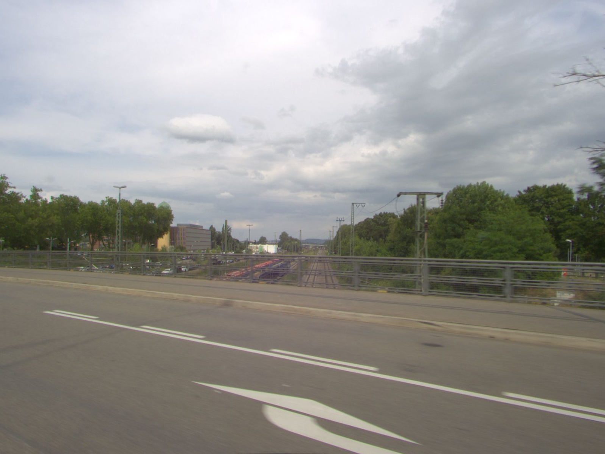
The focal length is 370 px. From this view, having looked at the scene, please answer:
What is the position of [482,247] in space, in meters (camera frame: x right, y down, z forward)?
(20.51, 2.23, 43.84)

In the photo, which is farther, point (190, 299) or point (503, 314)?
point (190, 299)

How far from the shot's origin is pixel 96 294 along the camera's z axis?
1124cm

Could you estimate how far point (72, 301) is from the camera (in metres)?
9.67

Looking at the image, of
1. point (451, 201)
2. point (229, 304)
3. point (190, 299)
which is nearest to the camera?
point (229, 304)

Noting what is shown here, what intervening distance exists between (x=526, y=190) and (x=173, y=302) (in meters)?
74.7

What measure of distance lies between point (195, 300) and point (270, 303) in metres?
2.31

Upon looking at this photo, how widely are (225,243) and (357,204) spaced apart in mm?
27009

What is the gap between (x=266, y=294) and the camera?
1084 centimetres

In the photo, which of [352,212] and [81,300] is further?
[352,212]

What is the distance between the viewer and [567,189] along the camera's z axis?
6652 cm

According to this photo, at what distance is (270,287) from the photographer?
41.2ft

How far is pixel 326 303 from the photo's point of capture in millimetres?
9431

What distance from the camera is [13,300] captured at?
31.3ft

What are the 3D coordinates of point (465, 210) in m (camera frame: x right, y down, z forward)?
(23.68, -2.34, 56.00)

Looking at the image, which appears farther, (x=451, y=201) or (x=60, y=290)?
(x=451, y=201)

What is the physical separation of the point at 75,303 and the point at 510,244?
43914 millimetres

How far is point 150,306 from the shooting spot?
9235mm

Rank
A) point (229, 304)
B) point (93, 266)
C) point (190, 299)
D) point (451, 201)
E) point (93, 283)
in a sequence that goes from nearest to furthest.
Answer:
point (229, 304) < point (190, 299) < point (93, 283) < point (93, 266) < point (451, 201)

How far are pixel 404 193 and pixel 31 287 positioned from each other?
19.2m

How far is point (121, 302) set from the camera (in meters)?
9.80

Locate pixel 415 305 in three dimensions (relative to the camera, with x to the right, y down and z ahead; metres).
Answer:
(2.79, 1.88, 9.41)

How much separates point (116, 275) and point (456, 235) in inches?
1962
